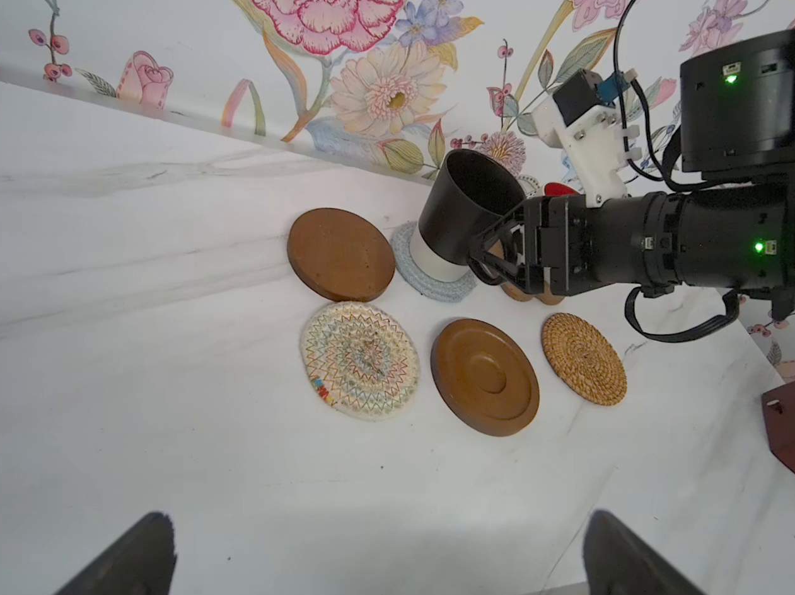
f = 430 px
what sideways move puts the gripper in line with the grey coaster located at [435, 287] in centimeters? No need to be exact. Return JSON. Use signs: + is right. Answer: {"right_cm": 6}
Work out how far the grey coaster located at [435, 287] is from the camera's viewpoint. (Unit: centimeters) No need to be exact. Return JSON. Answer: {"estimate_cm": 44}
